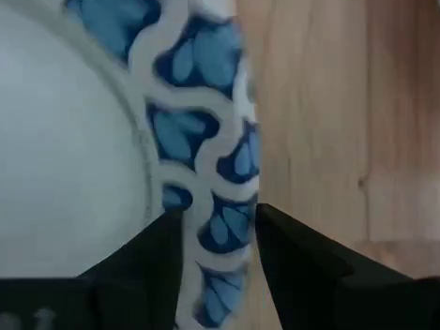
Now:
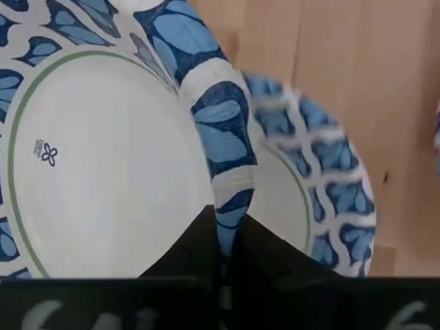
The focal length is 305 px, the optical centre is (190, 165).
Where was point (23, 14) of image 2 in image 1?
out of view
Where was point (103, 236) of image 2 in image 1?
out of view
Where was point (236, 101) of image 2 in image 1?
moved
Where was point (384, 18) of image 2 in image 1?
out of view
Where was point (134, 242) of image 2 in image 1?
out of view
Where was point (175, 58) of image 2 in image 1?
moved
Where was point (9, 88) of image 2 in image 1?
out of view
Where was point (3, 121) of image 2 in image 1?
out of view
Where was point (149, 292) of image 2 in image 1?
on the gripper
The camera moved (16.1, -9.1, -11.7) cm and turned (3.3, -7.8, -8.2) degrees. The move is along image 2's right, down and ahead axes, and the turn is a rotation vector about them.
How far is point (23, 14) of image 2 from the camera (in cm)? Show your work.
Match in image 1: out of view, so can't triangulate
Depth by eye: about 12.5 cm
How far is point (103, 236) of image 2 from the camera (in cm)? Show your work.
Match in image 1: out of view, so can't triangulate
Depth by eye: about 16.2 cm
